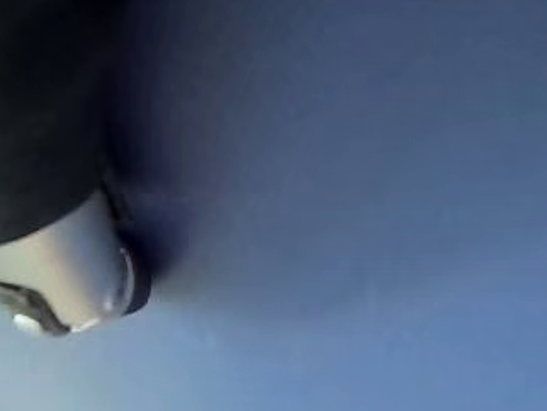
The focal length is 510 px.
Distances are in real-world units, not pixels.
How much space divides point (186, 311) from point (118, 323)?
0.02 meters

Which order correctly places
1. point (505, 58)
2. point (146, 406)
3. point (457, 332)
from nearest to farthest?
point (505, 58) < point (457, 332) < point (146, 406)

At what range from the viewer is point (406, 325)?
0.08 metres

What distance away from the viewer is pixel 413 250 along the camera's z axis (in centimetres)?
7.4

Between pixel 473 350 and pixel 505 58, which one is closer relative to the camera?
pixel 505 58

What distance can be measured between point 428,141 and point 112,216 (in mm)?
53

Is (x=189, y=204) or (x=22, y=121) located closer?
(x=22, y=121)

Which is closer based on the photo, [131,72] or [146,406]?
[131,72]

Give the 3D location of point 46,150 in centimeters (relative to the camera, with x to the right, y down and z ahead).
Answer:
(-3.0, -0.7, 6.3)

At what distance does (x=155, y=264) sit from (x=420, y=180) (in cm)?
5.2

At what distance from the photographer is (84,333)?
12.0 centimetres

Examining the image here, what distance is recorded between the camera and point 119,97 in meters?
0.07

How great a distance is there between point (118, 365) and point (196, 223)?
5.8cm

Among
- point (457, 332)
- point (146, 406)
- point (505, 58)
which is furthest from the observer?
point (146, 406)

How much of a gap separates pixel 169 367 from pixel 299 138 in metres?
0.07

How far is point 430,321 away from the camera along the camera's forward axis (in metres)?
0.08

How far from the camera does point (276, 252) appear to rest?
8.3cm

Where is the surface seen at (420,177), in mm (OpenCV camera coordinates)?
(18, -4, 66)

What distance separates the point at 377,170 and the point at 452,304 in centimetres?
2.4

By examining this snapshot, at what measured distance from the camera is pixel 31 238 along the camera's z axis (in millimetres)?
75

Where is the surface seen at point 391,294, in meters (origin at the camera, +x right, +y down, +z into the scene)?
(0.017, 0.013, 0.080)

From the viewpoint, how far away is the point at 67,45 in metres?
0.05

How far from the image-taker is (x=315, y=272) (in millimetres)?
83
